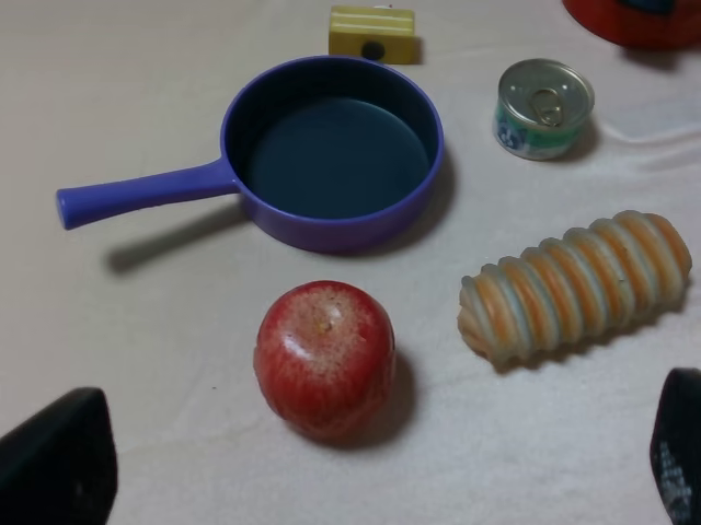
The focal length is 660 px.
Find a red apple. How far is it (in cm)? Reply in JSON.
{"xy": [324, 349], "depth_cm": 31.9}
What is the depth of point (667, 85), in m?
0.520
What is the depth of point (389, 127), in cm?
48.6
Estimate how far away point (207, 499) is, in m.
0.347
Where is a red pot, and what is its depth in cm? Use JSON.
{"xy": [646, 24], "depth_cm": 51.6}
